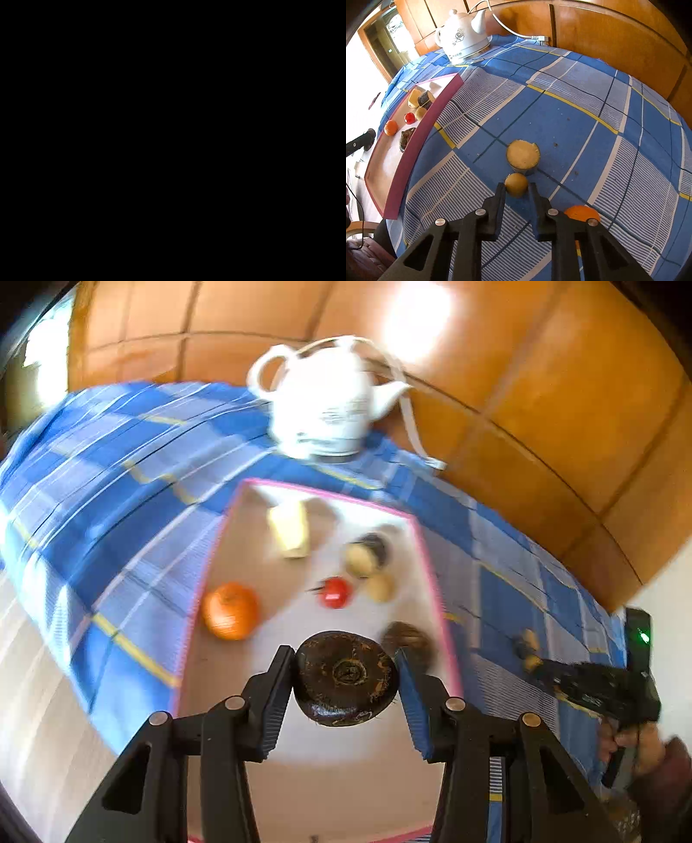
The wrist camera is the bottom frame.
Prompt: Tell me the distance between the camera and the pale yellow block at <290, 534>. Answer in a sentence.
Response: The pale yellow block at <290, 534> lies at roughly 8.6 inches from the camera.

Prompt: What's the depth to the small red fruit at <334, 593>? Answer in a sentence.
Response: The distance from the camera to the small red fruit at <334, 593> is 8.0 inches.

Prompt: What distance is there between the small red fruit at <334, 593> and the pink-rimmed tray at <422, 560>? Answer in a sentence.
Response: distance from the small red fruit at <334, 593> to the pink-rimmed tray at <422, 560> is roughly 4.0 inches

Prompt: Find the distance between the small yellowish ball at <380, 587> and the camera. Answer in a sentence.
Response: The small yellowish ball at <380, 587> lies at roughly 8.8 inches from the camera.

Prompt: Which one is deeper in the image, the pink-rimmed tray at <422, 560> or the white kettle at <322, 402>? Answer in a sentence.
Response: Seen from the camera, of the white kettle at <322, 402> and the pink-rimmed tray at <422, 560> the further one is the white kettle.

